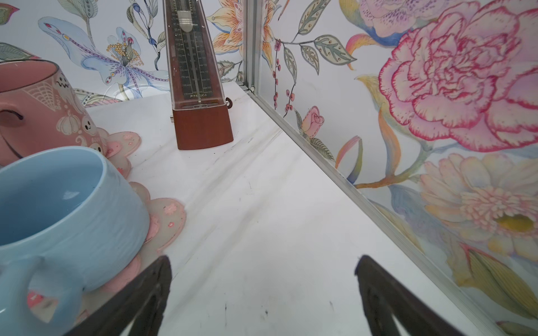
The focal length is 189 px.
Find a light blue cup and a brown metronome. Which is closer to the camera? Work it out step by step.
Light blue cup: at (115, 224), depth: about 16.2 cm
Brown metronome: at (201, 87), depth: about 27.4 cm
Compare the depths: 16.2 < 27.4
Answer: light blue cup
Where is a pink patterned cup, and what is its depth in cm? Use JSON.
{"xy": [56, 115], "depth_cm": 20.8}
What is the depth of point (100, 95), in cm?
41.8
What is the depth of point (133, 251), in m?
0.186
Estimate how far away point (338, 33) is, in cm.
28.5
